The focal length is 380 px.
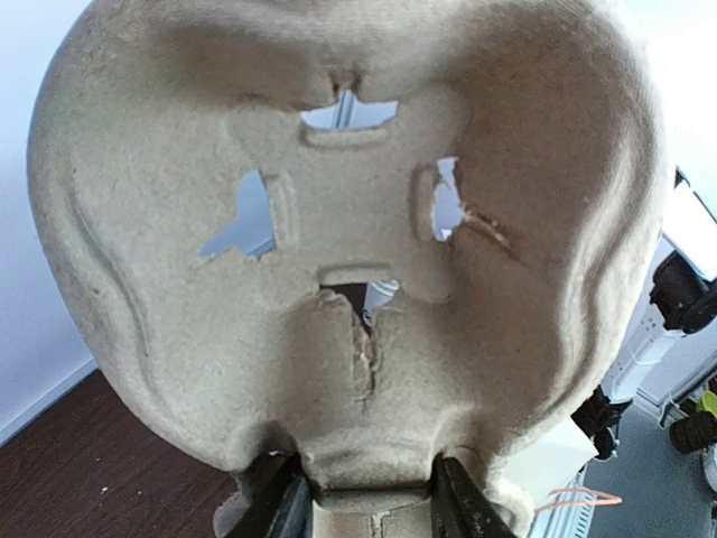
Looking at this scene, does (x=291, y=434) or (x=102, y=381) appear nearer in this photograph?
(x=291, y=434)

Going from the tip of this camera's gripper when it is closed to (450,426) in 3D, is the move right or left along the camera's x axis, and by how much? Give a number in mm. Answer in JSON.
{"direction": "right", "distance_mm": 17}

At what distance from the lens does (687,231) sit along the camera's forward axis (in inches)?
11.11

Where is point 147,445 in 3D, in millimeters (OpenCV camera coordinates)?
(-324, 242, 452)

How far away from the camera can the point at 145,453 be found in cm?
44.2

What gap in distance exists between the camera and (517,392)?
7.1 cm

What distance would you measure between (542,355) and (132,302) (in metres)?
0.07

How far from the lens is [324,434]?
0.07 metres

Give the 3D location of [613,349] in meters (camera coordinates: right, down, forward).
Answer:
(0.046, 0.013, 0.061)

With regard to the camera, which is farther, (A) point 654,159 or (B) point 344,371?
(B) point 344,371

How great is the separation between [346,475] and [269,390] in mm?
25

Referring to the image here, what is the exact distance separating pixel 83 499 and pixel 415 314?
22.64 inches

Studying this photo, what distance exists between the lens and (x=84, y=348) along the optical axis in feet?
1.66

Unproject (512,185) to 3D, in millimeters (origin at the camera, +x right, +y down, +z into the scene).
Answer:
(26, -17, 62)

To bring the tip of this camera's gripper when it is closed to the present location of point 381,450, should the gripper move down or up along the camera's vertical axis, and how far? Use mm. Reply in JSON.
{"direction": "up", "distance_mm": 17}

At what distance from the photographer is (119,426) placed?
45.7cm

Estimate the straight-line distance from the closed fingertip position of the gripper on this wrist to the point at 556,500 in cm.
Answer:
61.7

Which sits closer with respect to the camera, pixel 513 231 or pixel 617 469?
pixel 513 231

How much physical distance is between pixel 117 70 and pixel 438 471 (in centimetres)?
10.1

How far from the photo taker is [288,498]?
70 mm

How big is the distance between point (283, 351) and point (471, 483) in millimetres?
52

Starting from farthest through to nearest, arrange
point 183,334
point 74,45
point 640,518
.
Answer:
point 640,518 → point 183,334 → point 74,45

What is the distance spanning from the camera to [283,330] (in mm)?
82

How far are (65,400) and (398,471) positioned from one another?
25.20 inches

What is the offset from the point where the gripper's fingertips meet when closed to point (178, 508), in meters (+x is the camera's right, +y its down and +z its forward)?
(-0.257, 0.255, 0.309)

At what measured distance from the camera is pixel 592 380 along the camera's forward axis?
6.4 cm

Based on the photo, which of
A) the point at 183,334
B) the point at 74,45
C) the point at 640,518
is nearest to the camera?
the point at 74,45
